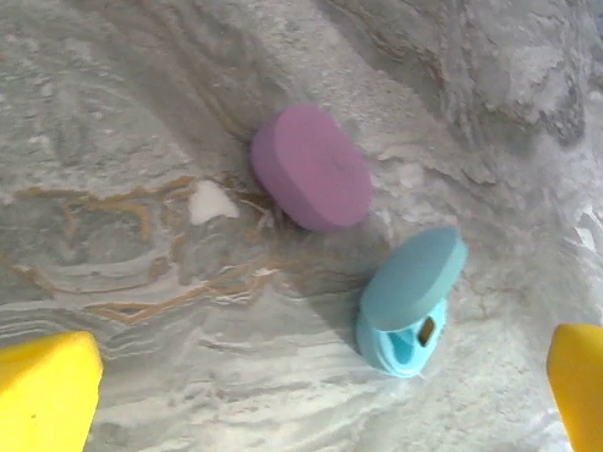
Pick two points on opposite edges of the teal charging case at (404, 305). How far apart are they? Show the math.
True size ≈ 6.7 cm
Edge pixels: (383, 371), (429, 229)
Size in the image = sqrt((429 - 383)^2 + (371 - 229)^2) = 149 px
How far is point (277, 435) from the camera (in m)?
0.189
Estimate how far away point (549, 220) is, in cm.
38.5
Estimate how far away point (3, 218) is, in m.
0.149
